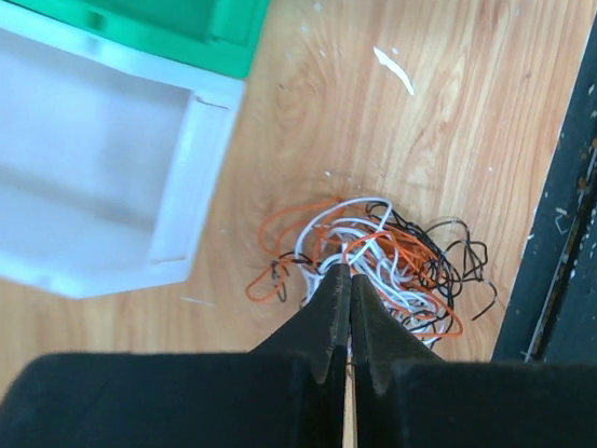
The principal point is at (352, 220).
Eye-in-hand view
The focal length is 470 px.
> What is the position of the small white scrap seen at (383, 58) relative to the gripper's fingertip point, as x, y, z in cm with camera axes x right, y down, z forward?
(1.9, -11.3, 12.2)
